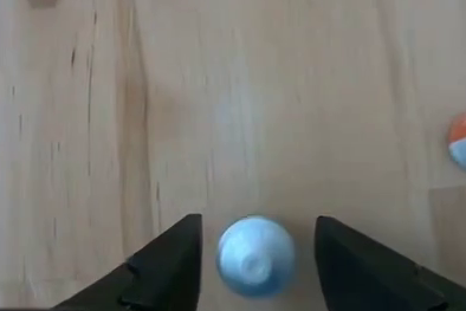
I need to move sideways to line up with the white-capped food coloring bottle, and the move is 0.2 in left.
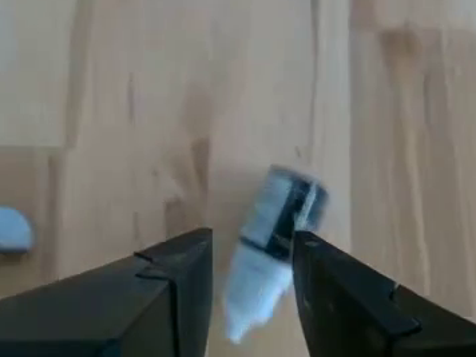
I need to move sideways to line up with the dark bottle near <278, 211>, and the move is 0.2 in right.
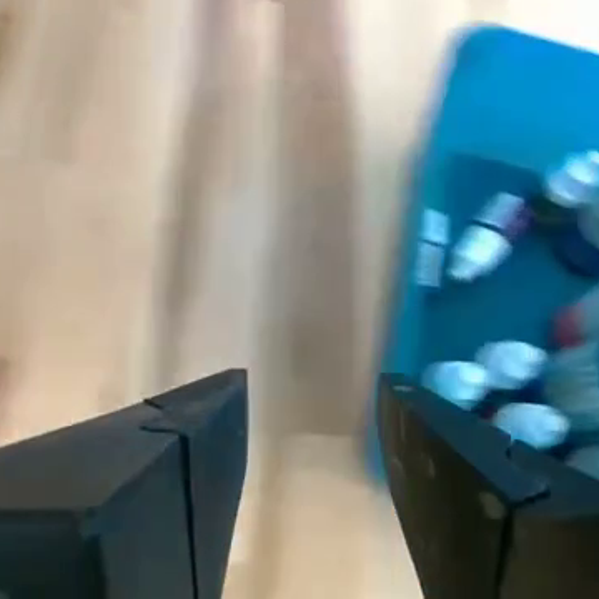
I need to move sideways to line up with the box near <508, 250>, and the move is 3.9 in right.
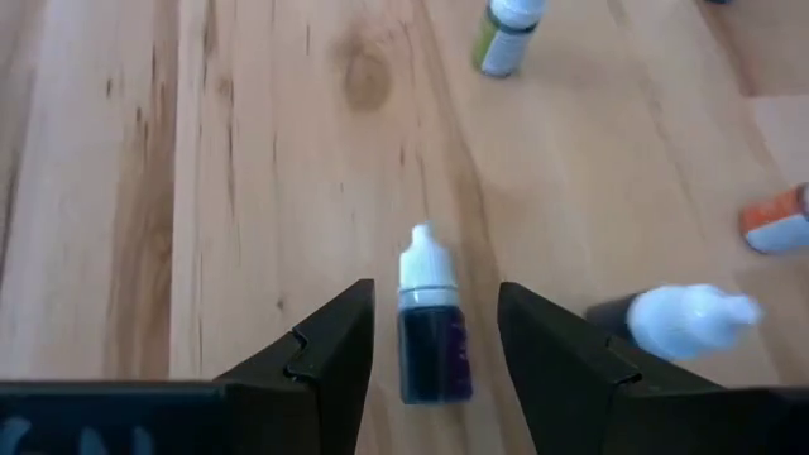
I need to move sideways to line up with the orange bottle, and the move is 4.3 in right.
